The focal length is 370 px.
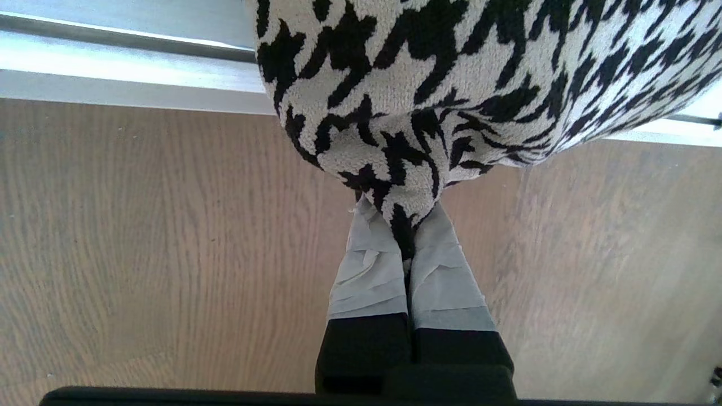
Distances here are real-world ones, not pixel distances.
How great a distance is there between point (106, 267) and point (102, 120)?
10.9 centimetres

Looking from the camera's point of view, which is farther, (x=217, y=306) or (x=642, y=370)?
(x=642, y=370)

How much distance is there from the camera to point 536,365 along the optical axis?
0.678 metres

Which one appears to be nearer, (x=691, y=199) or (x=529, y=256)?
(x=529, y=256)

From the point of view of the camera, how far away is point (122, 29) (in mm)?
178

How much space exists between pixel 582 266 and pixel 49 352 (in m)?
0.699

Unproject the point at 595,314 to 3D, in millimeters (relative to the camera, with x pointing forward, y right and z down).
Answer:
(715, 458, 206)

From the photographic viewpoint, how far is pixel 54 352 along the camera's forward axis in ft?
0.907

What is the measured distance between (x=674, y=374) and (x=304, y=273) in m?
1.371

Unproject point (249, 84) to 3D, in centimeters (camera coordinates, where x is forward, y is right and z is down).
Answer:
(21.5, -6.6, -7.3)

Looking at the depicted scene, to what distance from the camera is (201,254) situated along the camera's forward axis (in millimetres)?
304

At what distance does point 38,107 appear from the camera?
0.223m

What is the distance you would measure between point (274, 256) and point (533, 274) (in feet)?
1.342

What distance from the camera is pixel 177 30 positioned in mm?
188

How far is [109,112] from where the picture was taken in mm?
240

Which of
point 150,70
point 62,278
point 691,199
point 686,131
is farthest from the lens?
point 691,199

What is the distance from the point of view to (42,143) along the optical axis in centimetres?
23.0

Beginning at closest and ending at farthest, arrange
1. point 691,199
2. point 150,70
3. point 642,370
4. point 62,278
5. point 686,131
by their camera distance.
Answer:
1. point 150,70
2. point 62,278
3. point 686,131
4. point 691,199
5. point 642,370

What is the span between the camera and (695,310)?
100.7cm

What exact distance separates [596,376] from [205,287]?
0.914m

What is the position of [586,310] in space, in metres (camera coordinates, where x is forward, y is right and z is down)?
(0.690, 0.425, 0.191)

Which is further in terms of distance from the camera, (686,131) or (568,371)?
(568,371)

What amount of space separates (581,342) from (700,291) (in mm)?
513
